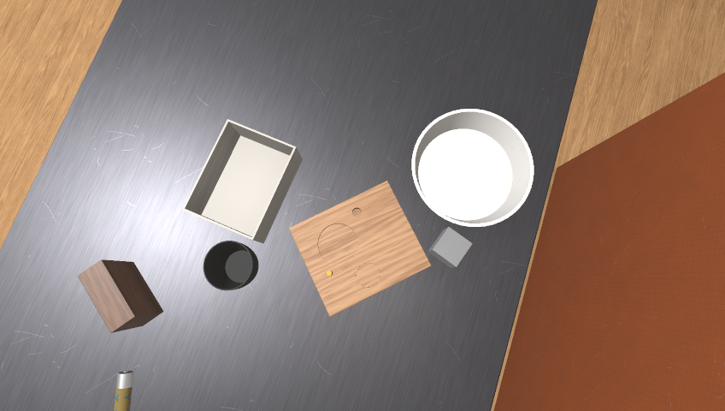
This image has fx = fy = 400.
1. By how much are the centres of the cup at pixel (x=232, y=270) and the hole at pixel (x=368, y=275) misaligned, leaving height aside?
about 5 inches
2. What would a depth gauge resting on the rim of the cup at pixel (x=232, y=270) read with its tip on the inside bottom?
about 2 inches
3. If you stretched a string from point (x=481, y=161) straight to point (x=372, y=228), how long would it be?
about 6 inches
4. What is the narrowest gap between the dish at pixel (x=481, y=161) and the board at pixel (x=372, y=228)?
about 1 inch
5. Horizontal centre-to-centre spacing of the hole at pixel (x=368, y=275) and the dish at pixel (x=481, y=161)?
about 6 inches
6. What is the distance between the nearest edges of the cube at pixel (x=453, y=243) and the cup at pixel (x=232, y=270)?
about 7 inches
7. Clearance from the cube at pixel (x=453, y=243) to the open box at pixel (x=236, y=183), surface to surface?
about 7 inches
